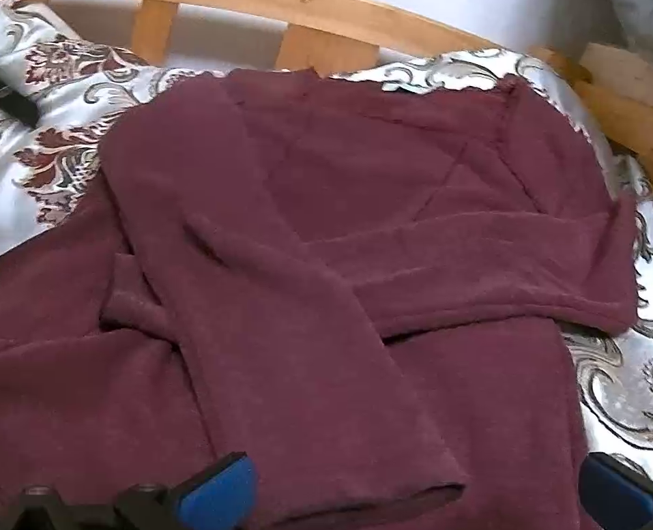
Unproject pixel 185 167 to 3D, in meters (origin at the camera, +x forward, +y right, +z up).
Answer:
(0.367, -0.107, 0.074)

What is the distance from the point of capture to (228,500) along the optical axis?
10.7 centimetres

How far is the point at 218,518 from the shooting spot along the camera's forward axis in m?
0.10

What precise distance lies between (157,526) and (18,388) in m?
0.15

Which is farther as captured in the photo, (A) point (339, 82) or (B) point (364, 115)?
(A) point (339, 82)

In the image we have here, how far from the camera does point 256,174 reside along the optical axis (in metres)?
0.38

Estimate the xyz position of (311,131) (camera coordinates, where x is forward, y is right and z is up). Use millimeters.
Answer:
(420, -15, 113)

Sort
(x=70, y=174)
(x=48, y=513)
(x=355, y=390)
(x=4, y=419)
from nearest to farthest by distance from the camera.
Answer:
(x=48, y=513), (x=4, y=419), (x=355, y=390), (x=70, y=174)

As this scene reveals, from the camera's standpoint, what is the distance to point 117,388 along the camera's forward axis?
210 mm

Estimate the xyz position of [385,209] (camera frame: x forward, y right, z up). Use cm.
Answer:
(36.2, 4.2, 4.0)

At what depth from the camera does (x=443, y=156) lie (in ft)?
1.33

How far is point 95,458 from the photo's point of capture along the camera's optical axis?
0.17 m

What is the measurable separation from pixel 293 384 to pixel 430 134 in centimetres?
27.3

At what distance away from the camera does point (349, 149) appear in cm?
40.4

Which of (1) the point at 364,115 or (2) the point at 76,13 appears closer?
(1) the point at 364,115

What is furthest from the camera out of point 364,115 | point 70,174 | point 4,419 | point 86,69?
point 86,69

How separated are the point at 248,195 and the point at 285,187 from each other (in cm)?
2.9

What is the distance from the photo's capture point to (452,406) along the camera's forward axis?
8.83 inches

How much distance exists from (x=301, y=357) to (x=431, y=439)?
0.08 meters

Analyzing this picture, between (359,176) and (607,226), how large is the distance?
19.7cm

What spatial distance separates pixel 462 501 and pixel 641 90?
1.790 feet

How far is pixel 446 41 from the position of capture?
1.954ft

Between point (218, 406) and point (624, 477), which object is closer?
point (624, 477)
